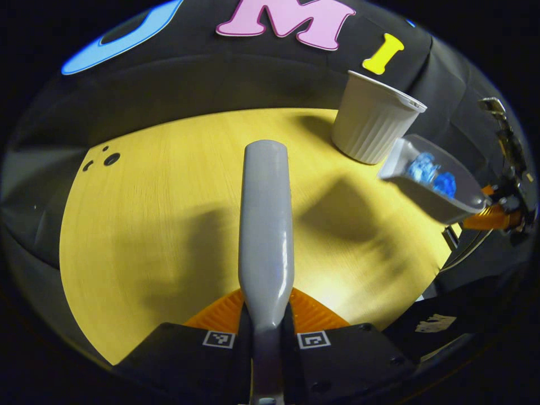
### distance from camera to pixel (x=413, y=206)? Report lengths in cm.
~33.3 cm

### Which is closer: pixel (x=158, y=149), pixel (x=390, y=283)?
pixel (x=390, y=283)

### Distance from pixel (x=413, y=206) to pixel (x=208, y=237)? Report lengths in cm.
~44.3 cm

